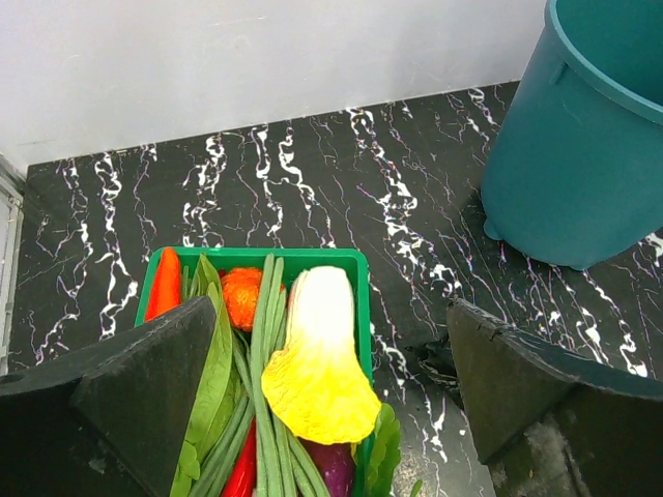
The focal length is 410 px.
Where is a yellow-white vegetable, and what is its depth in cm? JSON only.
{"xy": [316, 388], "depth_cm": 35.0}
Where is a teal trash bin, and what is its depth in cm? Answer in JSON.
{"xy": [572, 183], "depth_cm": 39.1}
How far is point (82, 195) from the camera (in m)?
0.571
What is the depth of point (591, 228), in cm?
42.4
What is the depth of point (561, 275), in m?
0.531
